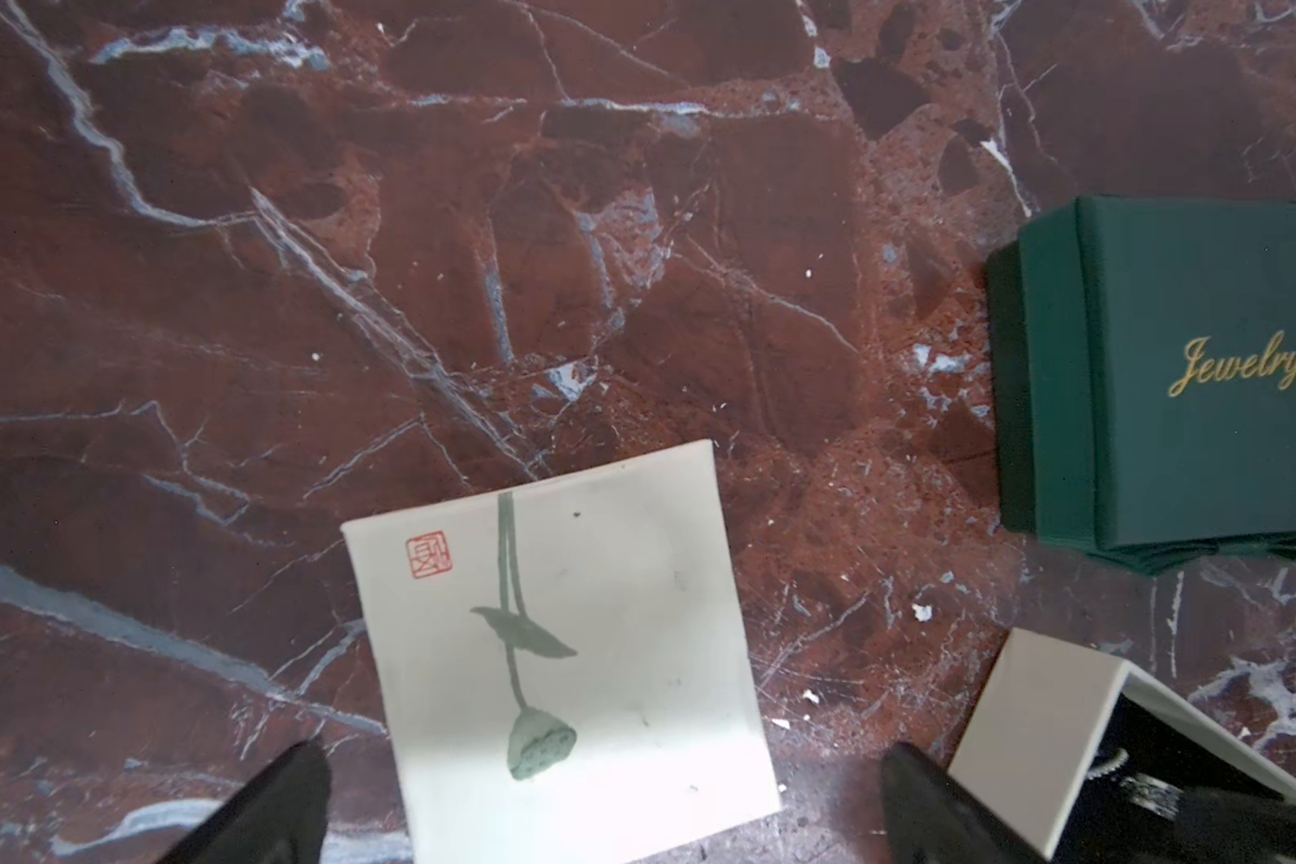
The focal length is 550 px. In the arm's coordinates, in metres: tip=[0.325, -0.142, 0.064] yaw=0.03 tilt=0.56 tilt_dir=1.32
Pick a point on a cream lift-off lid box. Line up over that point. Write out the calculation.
Cream lift-off lid box: pixel (555, 615)
Where the gripper would land: (585, 707)
Offset right in the image ≈ -0.006 m
Offset up in the image ≈ 0.020 m
Image right, in the arm's axes = (cos(yaw), sin(yaw)) = (cos(0.03), sin(0.03)) = (1.000, 0.030)
Image up, in the arm's axes = (-sin(yaw), cos(yaw)) = (-0.030, 1.000)
Move = offset right × image right + offset up × image up = -0.006 × (1.000, 0.030) + 0.020 × (-0.030, 1.000) = (-0.007, 0.020) m
New position = tip + move = (0.325, -0.142) + (-0.007, 0.020) = (0.318, -0.122) m
Length of the move = √((-0.007)² + 0.020²) = 0.021 m
Already lined up (within 0.02 m)? 0.021 ≥ 0.02, so no
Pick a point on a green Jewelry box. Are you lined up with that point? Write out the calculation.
Green Jewelry box: pixel (1172, 314)
Where the gripper would land: (585, 707)
Offset right in the image ≈ 0.149 m
Offset up in the image ≈ 0.089 m
Image right, in the arm's axes = (cos(yaw), sin(yaw)) = (cos(0.03), sin(0.03)) = (1.000, 0.030)
Image up, in the arm's axes = (-sin(yaw), cos(yaw)) = (-0.030, 1.000)
Move = offset right × image right + offset up × image up = 0.149 × (1.000, 0.030) + 0.089 × (-0.030, 1.000) = (0.146, 0.093) m
New position = tip + move = (0.325, -0.142) + (0.146, 0.093) = (0.471, -0.049) m
Length of the move = √(0.146² + 0.093²) = 0.173 m
Lined up (within 0.02 m)? 0.173 ≥ 0.02, so no
